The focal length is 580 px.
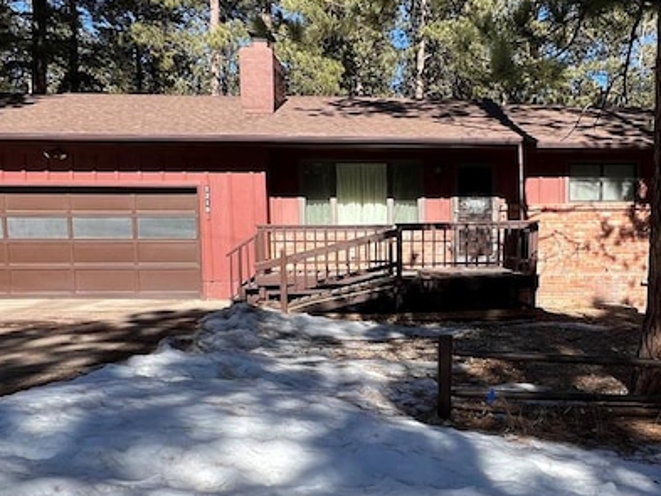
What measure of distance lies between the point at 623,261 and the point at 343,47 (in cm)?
1386

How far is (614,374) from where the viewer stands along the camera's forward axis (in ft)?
20.0

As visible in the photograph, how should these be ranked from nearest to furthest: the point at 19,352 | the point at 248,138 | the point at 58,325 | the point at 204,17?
1. the point at 19,352
2. the point at 58,325
3. the point at 248,138
4. the point at 204,17

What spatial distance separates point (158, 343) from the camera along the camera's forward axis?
6843 millimetres

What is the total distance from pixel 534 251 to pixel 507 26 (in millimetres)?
5239

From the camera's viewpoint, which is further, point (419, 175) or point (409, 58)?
point (409, 58)

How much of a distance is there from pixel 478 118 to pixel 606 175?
9.58 ft

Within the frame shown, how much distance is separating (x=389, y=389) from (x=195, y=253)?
6.75m

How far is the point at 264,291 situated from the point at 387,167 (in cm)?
408

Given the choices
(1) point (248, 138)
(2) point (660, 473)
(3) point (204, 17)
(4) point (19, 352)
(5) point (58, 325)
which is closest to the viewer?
(2) point (660, 473)

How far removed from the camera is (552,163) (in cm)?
1111

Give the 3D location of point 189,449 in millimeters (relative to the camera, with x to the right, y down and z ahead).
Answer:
(-780, 1137, 3341)

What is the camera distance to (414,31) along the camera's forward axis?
944 inches

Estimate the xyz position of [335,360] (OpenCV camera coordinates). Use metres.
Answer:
(0.07, 1.22, 6.28)

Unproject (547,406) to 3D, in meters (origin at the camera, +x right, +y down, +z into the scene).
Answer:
(1.95, 1.42, 4.99)

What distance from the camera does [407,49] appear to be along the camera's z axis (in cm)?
2345

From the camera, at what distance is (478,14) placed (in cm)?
604

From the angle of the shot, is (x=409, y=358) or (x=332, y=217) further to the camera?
(x=332, y=217)

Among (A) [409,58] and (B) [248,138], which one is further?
(A) [409,58]

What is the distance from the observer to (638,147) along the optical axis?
10540mm

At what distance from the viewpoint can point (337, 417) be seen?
4.17m

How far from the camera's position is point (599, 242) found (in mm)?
10713

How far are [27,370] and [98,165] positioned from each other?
6.23m
